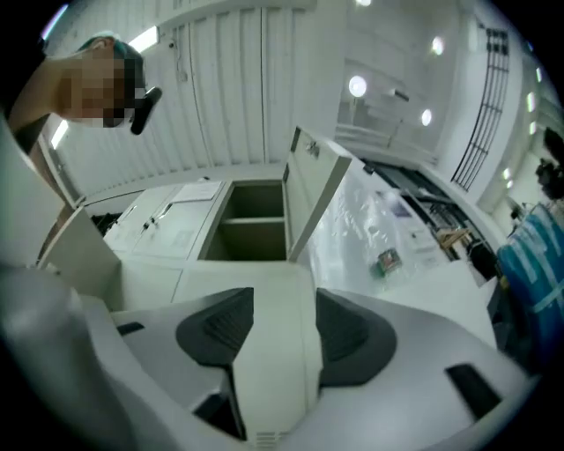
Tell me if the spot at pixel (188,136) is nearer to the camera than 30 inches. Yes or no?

no

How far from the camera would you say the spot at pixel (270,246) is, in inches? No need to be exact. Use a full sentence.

The camera is separated from the spot at pixel (270,246) by 22 inches.

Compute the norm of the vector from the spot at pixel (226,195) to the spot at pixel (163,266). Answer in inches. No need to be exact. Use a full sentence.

The spot at pixel (163,266) lies at a distance from the spot at pixel (226,195) of about 14 inches.

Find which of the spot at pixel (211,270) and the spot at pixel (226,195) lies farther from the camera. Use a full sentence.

Seen from the camera, of the spot at pixel (211,270) and the spot at pixel (226,195) the further one is the spot at pixel (226,195).

